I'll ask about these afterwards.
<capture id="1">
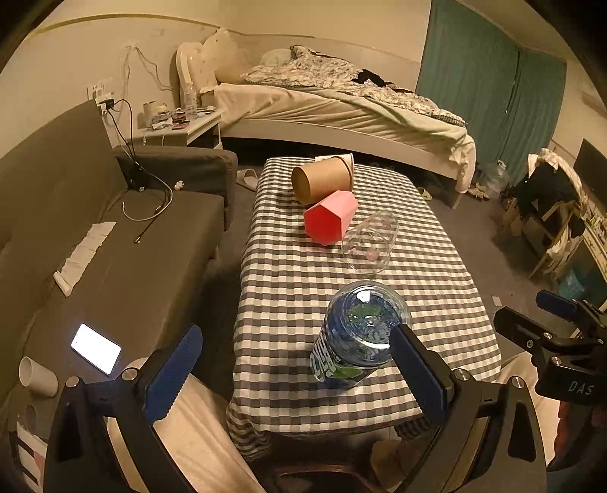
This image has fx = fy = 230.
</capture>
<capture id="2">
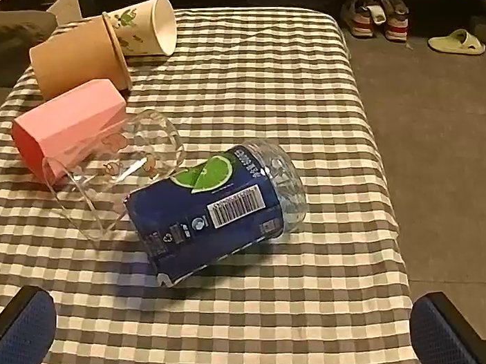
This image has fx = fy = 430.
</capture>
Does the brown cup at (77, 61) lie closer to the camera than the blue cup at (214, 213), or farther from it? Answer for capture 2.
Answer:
Farther
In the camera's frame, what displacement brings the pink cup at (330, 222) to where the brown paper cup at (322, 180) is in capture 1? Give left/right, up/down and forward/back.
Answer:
0.1 inches left, 3.2 inches up, 2.0 inches forward
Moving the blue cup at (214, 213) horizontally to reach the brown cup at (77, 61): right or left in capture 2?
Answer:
Left
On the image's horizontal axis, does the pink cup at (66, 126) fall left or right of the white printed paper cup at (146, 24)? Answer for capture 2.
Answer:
Left
